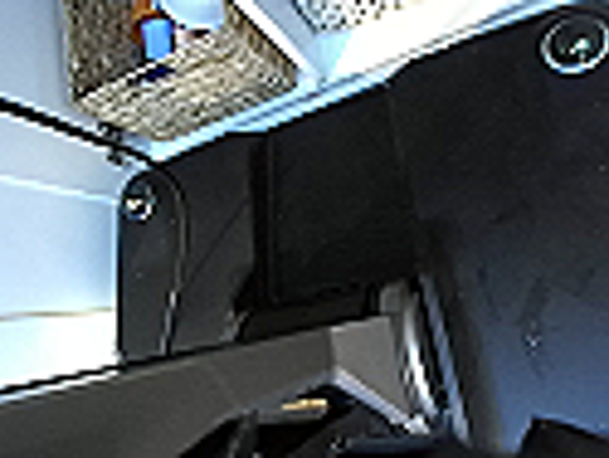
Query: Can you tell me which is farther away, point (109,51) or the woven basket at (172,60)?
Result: point (109,51)
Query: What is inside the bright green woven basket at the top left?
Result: The woven basket there is not bright green but tan and brown, and it holds a few items, including a small blue one.
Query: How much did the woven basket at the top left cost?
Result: The photo doesn't show a price, so I can't tell how much it cost.
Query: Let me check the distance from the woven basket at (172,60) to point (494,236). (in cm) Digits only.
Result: 49.2
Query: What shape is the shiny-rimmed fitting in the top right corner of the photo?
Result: Round, like a ring
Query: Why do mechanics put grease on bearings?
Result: Grease reduces friction and wear between the moving parts, so the bearing runs smoothly and lasts longer.
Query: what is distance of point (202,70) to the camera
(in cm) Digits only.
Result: 64.4
